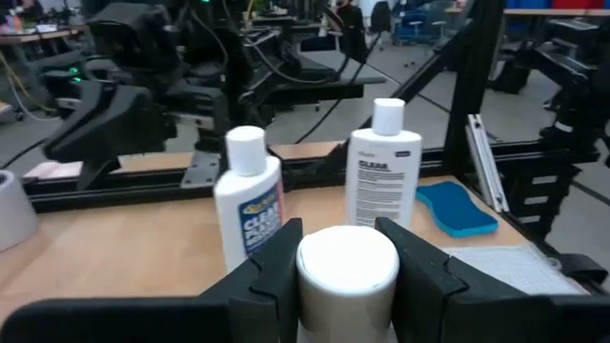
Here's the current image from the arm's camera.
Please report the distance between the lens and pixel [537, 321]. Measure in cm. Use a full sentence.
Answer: The range from the camera to pixel [537, 321] is 3.9 cm.
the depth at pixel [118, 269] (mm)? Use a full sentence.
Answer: Pixel [118, 269] is at a depth of 344 mm.
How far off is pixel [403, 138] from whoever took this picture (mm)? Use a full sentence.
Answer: The distance from the camera to pixel [403, 138] is 280 mm.
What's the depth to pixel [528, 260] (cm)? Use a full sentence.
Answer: Seen from the camera, pixel [528, 260] lies at a depth of 31.8 cm.
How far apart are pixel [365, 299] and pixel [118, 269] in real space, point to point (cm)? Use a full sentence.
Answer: The direct distance between pixel [365, 299] and pixel [118, 269] works out to 36.2 cm.
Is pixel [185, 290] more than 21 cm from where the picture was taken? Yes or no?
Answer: Yes
